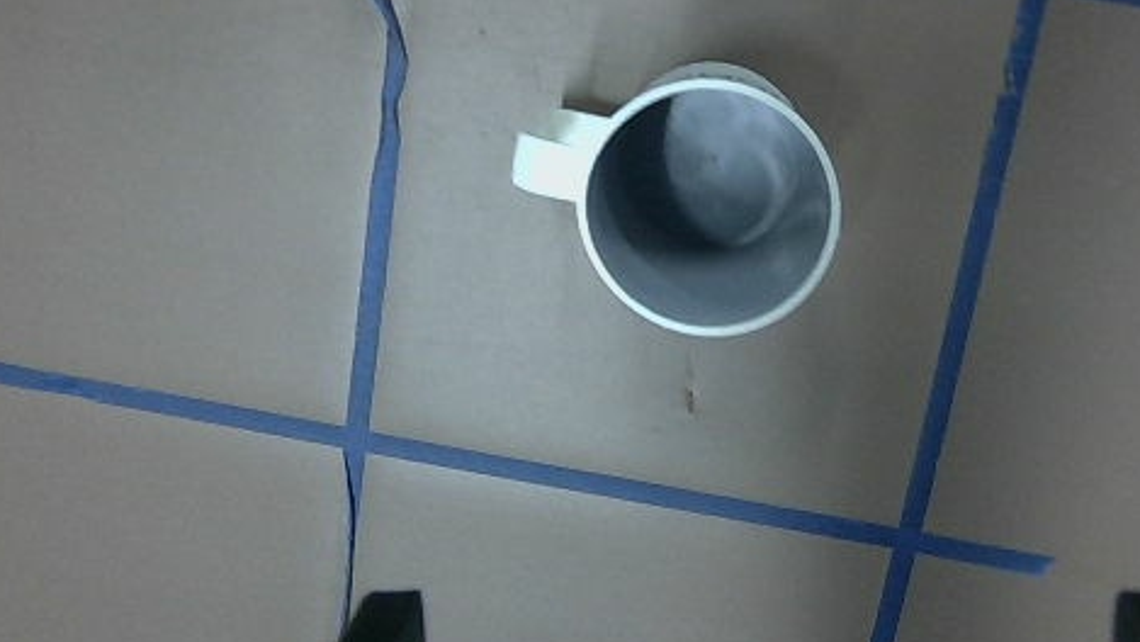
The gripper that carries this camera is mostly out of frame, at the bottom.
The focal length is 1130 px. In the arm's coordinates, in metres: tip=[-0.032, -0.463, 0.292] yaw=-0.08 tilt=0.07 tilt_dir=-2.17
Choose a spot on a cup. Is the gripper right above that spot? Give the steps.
Cup: at (710, 205)
Where the gripper would land: (733, 226)
Gap right in the picture ~ -0.009 m
Gap up in the picture ~ 0.009 m
Picture right, in the arm's axes = (cos(yaw), sin(yaw)) = (cos(-0.08), sin(-0.08)) = (0.997, -0.080)
Picture up, in the arm's axes = (-sin(yaw), cos(yaw)) = (0.080, 0.997)
Move = gap right * picture right + gap up * picture up = -0.009 * (0.997, -0.080) + 0.009 * (0.080, 0.997) = (-0.008, 0.010) m
New position = tip + move = (-0.032, -0.463) + (-0.008, 0.010) = (-0.040, -0.453) m
Distance to move = sqrt((-0.008)**2 + 0.010**2) = 0.013 m
Lined up (within 0.02 m)? 0.013 < 0.02, so yes
